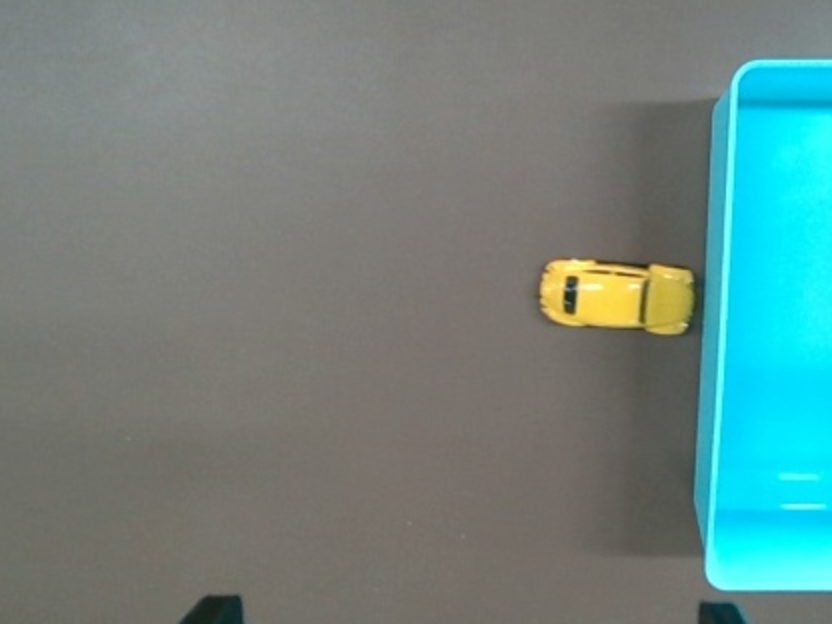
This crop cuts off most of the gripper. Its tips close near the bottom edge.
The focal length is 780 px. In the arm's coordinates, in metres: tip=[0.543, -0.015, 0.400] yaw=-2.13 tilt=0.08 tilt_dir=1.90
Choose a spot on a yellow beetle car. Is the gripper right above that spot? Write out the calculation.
Yellow beetle car: pixel (585, 293)
Spot straight below the gripper: (534, 322)
Error right in the image ≈ 0.035 m
Error up in the image ≈ 0.025 m
Image right, in the arm's axes = (cos(yaw), sin(yaw)) = (cos(-2.13), sin(-2.13)) = (-0.531, -0.848)
Image up, in the arm's axes = (-sin(yaw), cos(yaw)) = (0.848, -0.531)
Move = error right × image right + error up × image up = 0.035 × (-0.531, -0.848) + 0.025 × (0.848, -0.531) = (0.003, -0.043) m
Goal = tip + move = (0.543, -0.015) + (0.003, -0.043) = (0.546, -0.058) m
Length of the move = √(0.003² + (-0.043)²) = 0.043 m
Lined up (within 0.02 m)? 0.043 ≥ 0.02, so no
